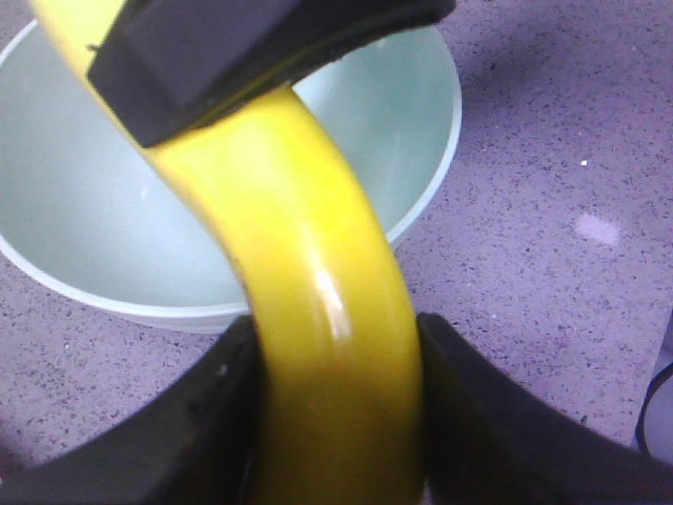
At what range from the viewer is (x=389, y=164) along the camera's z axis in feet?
0.855

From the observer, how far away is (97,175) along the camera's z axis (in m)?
0.261

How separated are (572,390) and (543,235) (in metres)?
0.085

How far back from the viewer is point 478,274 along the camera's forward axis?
27.7 cm

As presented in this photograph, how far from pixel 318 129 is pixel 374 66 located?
179 mm

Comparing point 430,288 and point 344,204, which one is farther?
point 430,288

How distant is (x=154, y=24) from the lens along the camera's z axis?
90mm

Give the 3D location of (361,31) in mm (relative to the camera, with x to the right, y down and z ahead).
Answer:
(4, -36, 94)

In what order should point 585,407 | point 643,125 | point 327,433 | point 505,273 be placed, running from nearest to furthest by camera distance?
point 327,433 → point 585,407 → point 505,273 → point 643,125

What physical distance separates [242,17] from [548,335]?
0.232 m

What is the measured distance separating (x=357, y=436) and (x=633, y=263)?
24.4 centimetres

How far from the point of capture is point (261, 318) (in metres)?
0.100

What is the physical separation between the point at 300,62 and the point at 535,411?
0.223 ft

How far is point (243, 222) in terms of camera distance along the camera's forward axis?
10.0 cm

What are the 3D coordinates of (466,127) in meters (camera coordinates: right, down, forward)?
(0.082, -0.066, 0.329)

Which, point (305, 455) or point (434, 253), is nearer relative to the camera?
point (305, 455)

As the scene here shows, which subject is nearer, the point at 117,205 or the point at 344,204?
the point at 344,204

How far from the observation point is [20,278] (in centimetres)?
27.1

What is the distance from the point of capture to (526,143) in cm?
32.3

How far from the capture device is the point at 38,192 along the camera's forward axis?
220mm

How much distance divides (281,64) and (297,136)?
0.016 meters

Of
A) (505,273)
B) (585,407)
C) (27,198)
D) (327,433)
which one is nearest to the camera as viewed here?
(327,433)

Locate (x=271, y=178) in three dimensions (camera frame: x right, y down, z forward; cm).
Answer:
(-1.2, -1.0, 9.8)
